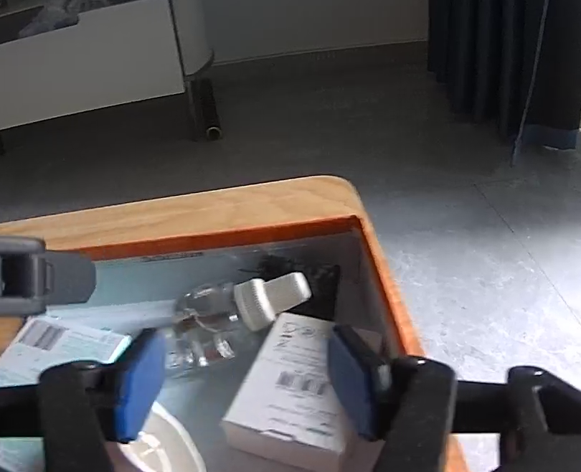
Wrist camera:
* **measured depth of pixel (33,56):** 40.6 in.
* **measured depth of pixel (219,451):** 9.6 in.
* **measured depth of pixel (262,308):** 11.0 in.
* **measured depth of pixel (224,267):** 12.7 in.
